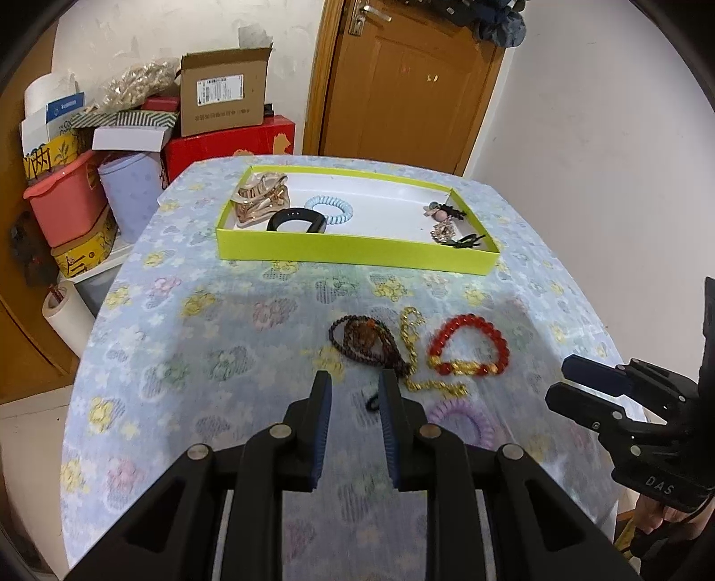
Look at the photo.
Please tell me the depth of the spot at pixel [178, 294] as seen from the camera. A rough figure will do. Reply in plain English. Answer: Close to 19 cm.
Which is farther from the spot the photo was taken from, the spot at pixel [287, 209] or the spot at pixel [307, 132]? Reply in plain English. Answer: It's the spot at pixel [307, 132].
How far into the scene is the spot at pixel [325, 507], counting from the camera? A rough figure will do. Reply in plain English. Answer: Estimated at 12 cm.
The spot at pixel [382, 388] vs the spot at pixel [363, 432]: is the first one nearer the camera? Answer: Yes.
